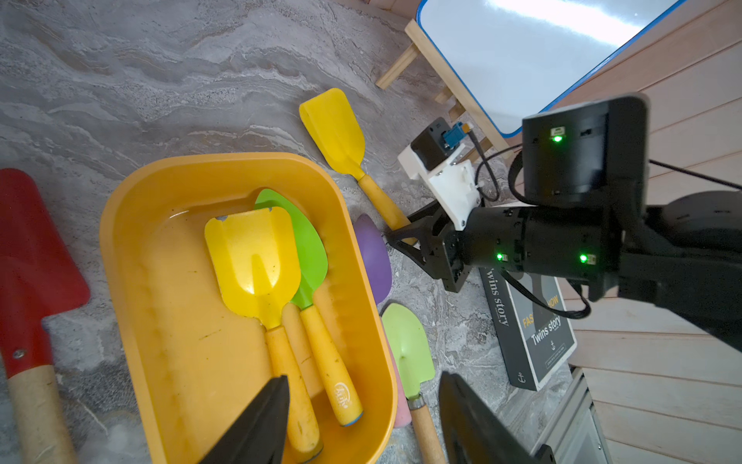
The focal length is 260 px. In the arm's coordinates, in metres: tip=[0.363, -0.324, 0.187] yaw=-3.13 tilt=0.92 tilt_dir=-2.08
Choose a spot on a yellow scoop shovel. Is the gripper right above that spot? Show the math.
Yellow scoop shovel: at (252, 257)
Where the gripper would land: (260, 347)
Gap right in the picture ≈ -0.019 m
Gap up in the picture ≈ 0.069 m
Picture right, in the arm's axes = (cos(yaw), sin(yaw)) = (cos(-3.13), sin(-3.13)) = (-1.000, -0.012)
Picture up, in the arm's axes = (-sin(yaw), cos(yaw)) = (0.012, -1.000)
Move = gap right × picture right + gap up × picture up = -0.019 × (-1.000, -0.012) + 0.069 × (0.012, -1.000) = (0.020, -0.069) m
Target = tip + move = (0.363, -0.324) + (0.020, -0.069) = (0.383, -0.393) m
Length of the move = √(0.020² + (-0.069)²) = 0.072 m
Lined up (within 0.02 m)? 0.072 ≥ 0.02, so no
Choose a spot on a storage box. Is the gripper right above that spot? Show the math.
Storage box: at (225, 162)
Where the gripper would land: (260, 347)
Gap right in the picture ≈ -0.052 m
Gap up in the picture ≈ 0.124 m
Picture right, in the arm's axes = (cos(yaw), sin(yaw)) = (cos(-3.13), sin(-3.13)) = (-1.000, -0.012)
Picture up, in the arm's axes = (-sin(yaw), cos(yaw)) = (0.012, -1.000)
Move = gap right × picture right + gap up × picture up = -0.052 × (-1.000, -0.012) + 0.124 × (0.012, -1.000) = (0.053, -0.123) m
Target = tip + move = (0.363, -0.324) + (0.053, -0.123) = (0.416, -0.447) m
Length of the move = √(0.053² + (-0.123)²) = 0.134 m
Lined up (within 0.02 m)? 0.134 ≥ 0.02, so no
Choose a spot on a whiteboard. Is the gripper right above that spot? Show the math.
Whiteboard: at (521, 60)
Where the gripper would land: (260, 347)
Gap right in the picture ≈ 0.245 m
Gap up in the picture ≈ 0.311 m
Picture right, in the arm's axes = (cos(yaw), sin(yaw)) = (cos(-3.13), sin(-3.13)) = (-1.000, -0.012)
Picture up, in the arm's axes = (-sin(yaw), cos(yaw)) = (0.012, -1.000)
Move = gap right × picture right + gap up × picture up = 0.245 × (-1.000, -0.012) + 0.311 × (0.012, -1.000) = (-0.241, -0.314) m
Target = tip + move = (0.363, -0.324) + (-0.241, -0.314) = (0.122, -0.638) m
Length of the move = √((-0.241)² + (-0.314)²) = 0.396 m
Lined up (within 0.02 m)? 0.396 ≥ 0.02, so no
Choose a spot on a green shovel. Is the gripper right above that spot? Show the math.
Green shovel: at (311, 249)
Where the gripper would land: (260, 347)
Gap right in the picture ≈ 0.034 m
Gap up in the picture ≈ 0.084 m
Picture right, in the arm's axes = (cos(yaw), sin(yaw)) = (cos(-3.13), sin(-3.13)) = (-1.000, -0.012)
Picture up, in the arm's axes = (-sin(yaw), cos(yaw)) = (0.012, -1.000)
Move = gap right × picture right + gap up × picture up = 0.034 × (-1.000, -0.012) + 0.084 × (0.012, -1.000) = (-0.033, -0.084) m
Target = tip + move = (0.363, -0.324) + (-0.033, -0.084) = (0.330, -0.408) m
Length of the move = √((-0.033)² + (-0.084)²) = 0.090 m
Lined up (within 0.02 m)? 0.090 ≥ 0.02, so no
